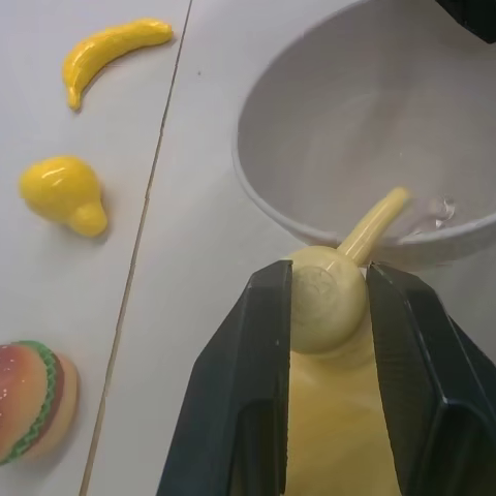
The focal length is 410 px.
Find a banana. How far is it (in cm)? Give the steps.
Location: (112, 45)
Edge pixels: (65, 86), (154, 19)
Size in pixels = sqrt((154 - 65)^2 + (86 - 19)^2) = 111 px
Physical size ≈ 11.5 cm
Distance from the camera = focal length * physical size / size in pixels = 410 * 11.5 / 111 = 42.5 cm
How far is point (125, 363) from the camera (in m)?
0.286
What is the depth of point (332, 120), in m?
0.202
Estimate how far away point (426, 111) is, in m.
0.198
